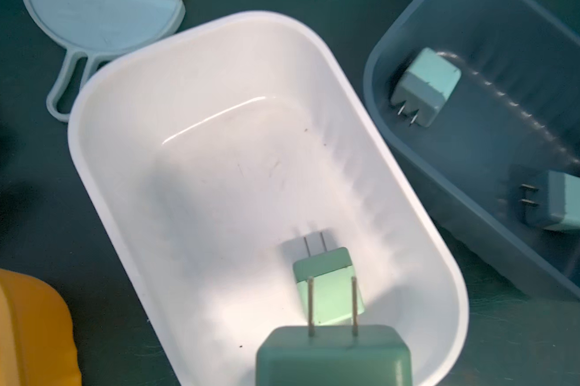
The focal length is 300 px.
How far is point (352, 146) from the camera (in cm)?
20.3
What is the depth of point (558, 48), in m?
0.224
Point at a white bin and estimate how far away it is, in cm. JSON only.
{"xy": [231, 154], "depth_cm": 23.0}
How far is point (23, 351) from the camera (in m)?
0.146
